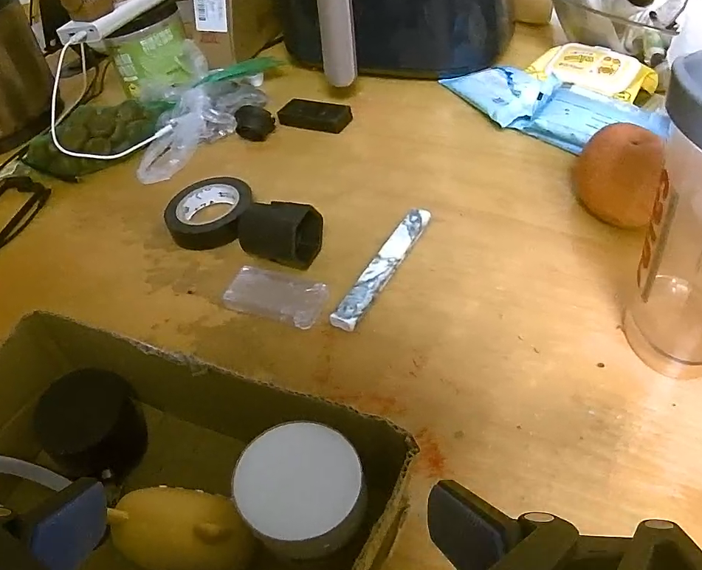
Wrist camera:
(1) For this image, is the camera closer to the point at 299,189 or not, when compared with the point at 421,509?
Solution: nope
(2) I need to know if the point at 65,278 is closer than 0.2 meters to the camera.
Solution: nope
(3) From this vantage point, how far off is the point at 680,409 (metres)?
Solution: The point at 680,409 appears at a camera distance of 0.28 meters.
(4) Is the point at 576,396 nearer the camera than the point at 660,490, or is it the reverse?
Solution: Out of the point at 576,396 and the point at 660,490, closest to the camera is the point at 660,490.
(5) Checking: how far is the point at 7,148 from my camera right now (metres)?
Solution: Seen from the camera, the point at 7,148 lies at a depth of 0.63 meters.
